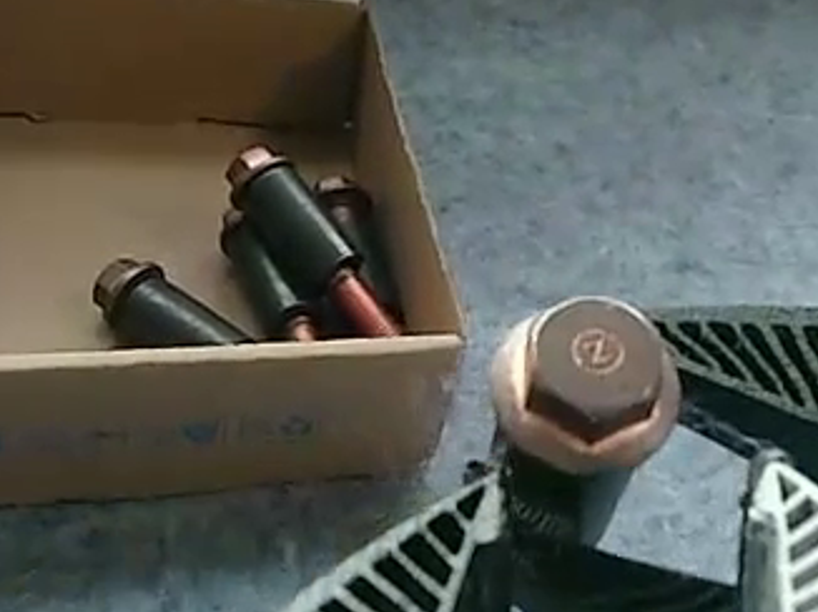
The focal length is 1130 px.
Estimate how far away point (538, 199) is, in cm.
38.7
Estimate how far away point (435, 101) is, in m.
0.411
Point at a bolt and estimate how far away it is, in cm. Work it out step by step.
Location: (595, 359)
Edge pixels: (595, 299), (595, 442)
Apparent span = 442 - 299 = 143 px
True span ~ 1.6 cm
Distance = focal length * true span / apparent span = 1130 * 1.6 / 143 = 12.6 cm
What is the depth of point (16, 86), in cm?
34.1
